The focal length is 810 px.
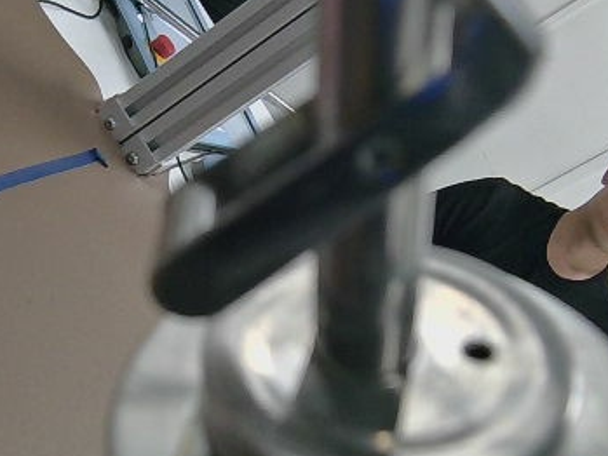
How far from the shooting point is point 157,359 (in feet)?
0.496

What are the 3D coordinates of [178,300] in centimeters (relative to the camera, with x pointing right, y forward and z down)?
(-1.9, 12.3, 1.1)

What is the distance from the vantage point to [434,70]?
0.108m

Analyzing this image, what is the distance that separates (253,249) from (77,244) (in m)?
0.443

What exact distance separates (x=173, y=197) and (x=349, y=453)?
0.158 ft

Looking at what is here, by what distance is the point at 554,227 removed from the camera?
1.650m

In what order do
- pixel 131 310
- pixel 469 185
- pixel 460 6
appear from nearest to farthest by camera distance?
pixel 460 6 < pixel 131 310 < pixel 469 185

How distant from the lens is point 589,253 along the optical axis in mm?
1602

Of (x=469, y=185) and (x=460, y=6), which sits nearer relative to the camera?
(x=460, y=6)

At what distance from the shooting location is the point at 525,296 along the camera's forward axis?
0.485 feet

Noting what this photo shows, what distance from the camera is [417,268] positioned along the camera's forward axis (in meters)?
0.128

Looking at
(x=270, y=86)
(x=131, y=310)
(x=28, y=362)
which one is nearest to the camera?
(x=28, y=362)

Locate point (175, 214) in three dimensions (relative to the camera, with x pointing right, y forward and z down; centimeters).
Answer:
(-2.0, 12.4, -0.2)

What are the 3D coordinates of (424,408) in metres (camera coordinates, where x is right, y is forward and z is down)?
(0.019, 0.127, 0.028)

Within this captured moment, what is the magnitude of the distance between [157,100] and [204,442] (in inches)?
20.19

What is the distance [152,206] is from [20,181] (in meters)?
0.141

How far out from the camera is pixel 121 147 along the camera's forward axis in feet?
2.086

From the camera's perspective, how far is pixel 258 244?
0.387ft

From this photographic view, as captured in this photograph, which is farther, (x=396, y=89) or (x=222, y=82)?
(x=222, y=82)

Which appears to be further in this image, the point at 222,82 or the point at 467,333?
the point at 222,82

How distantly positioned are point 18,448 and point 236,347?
0.318 metres

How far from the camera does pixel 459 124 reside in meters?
0.110

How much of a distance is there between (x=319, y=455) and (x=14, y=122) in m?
0.484
